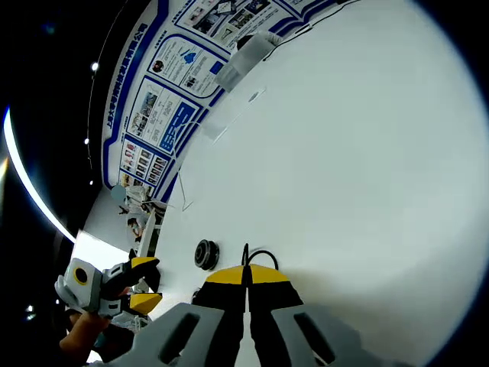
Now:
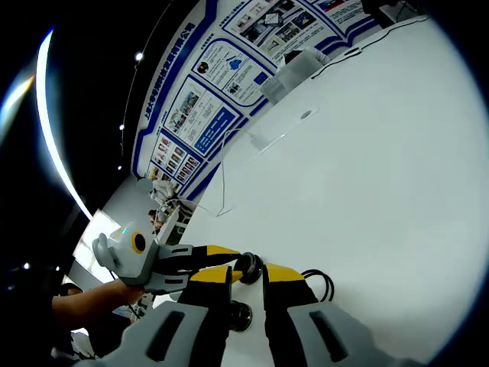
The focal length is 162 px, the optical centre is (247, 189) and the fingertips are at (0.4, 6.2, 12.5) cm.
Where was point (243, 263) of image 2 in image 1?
[199, 252]
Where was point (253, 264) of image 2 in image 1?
[207, 250]
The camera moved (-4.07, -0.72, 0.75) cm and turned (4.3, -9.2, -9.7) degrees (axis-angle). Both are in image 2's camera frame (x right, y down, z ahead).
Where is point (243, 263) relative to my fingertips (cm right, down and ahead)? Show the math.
In image 1: (199, 252)
Lens distortion: too large to triangulate
Depth ≈ 20.0 cm
Right of the camera ≈ -0.6 cm
Down from the camera ≈ 9.9 cm
From the fingertips = (right, down, depth) - fingertips = (-0.6, 9.9, 20.0) - (0.4, 6.2, 12.5) = (-1.0, 3.7, 7.5) cm
If I closed now, would that point be between the fingertips? no
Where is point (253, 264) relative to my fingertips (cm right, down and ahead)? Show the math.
In image 1: (207, 250)
Lens distortion: too large to triangulate
Depth ≈ 19.0 cm
Right of the camera ≈ 0.7 cm
Down from the camera ≈ 9.5 cm
From the fingertips = (right, down, depth) - fingertips = (0.7, 9.5, 19.0) - (0.4, 6.2, 12.5) = (0.3, 3.3, 6.5) cm
If I closed now, would that point be between the fingertips? no
